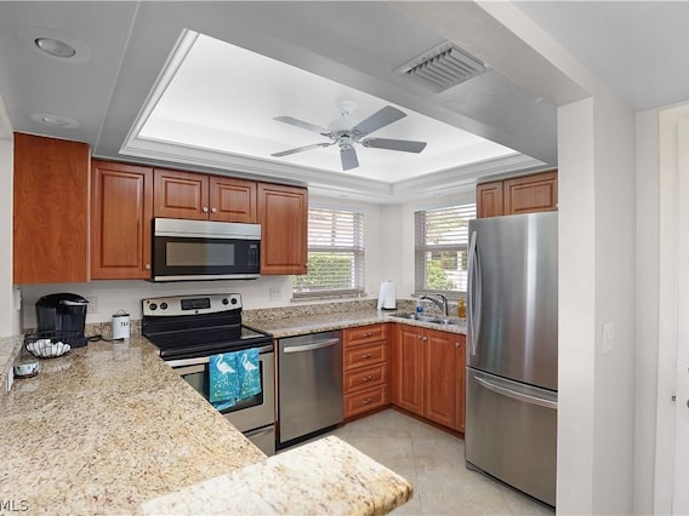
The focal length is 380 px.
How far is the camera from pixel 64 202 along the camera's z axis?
2.10 m

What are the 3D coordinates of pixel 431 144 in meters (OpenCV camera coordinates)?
(0.75, -0.99, 3.30)

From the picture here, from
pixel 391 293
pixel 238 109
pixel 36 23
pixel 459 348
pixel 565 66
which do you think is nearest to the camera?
pixel 36 23

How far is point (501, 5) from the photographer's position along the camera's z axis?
1060mm

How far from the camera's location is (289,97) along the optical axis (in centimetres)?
234

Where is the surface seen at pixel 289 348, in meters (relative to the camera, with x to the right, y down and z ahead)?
(-0.43, 0.70, 2.90)

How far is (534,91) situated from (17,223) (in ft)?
8.51

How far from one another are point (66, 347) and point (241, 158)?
167 cm

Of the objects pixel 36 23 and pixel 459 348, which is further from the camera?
pixel 459 348

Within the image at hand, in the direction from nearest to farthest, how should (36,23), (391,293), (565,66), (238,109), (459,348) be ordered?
(36,23)
(565,66)
(238,109)
(459,348)
(391,293)

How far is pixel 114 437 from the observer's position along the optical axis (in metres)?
1.13

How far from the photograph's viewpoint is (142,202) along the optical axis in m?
2.63

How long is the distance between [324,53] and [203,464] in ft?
4.36

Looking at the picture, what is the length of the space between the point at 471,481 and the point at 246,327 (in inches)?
77.8

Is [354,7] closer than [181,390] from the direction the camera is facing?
Yes

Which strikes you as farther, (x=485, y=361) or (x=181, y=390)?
(x=485, y=361)

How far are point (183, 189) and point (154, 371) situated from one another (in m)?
1.48

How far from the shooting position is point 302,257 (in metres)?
3.48

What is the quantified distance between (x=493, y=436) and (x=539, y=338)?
30.6 inches

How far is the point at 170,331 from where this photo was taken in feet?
9.43

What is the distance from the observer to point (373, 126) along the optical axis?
2.08 m

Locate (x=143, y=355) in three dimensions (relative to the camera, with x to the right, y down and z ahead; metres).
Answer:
(-1.16, 0.56, 2.12)

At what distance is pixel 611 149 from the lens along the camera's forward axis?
169 cm
